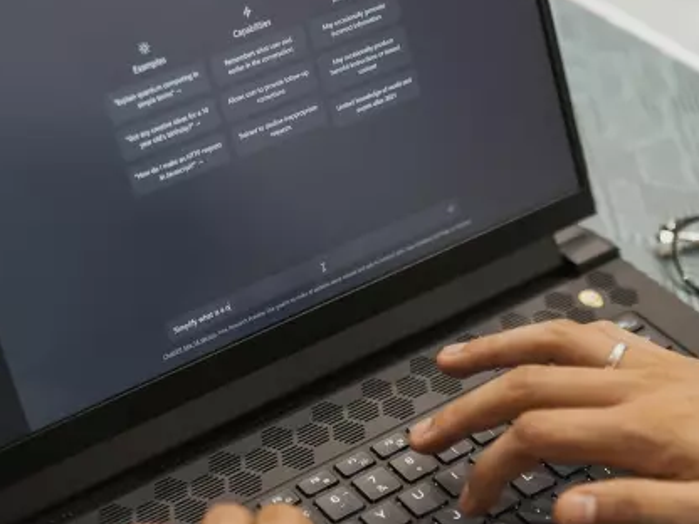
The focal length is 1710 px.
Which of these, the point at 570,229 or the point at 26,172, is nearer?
the point at 26,172

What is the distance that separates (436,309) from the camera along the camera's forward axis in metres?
0.92

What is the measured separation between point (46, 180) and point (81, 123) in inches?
1.2

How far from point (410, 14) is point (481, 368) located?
0.19m

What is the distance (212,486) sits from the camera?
836 mm

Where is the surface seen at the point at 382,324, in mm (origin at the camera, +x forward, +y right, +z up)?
(902, 17, -33)

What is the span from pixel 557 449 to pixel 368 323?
6.3 inches

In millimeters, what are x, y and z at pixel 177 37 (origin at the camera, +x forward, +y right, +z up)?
(816, -80, 105)

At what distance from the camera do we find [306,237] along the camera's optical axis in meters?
0.87

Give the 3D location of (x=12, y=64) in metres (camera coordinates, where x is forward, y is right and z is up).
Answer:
(0.78, -0.15, 0.09)

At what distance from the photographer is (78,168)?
803 mm

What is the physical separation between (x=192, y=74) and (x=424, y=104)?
132mm

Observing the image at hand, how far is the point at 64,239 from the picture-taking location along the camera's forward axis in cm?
80

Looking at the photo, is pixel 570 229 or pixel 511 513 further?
pixel 570 229

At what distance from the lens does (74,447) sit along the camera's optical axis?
32.4 inches

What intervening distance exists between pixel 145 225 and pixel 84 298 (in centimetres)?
4

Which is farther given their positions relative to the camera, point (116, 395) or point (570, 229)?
point (570, 229)

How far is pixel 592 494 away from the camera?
29.6 inches

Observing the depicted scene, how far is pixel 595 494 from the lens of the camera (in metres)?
0.75

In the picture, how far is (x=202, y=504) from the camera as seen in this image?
2.71 feet

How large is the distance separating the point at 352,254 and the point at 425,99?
9 centimetres
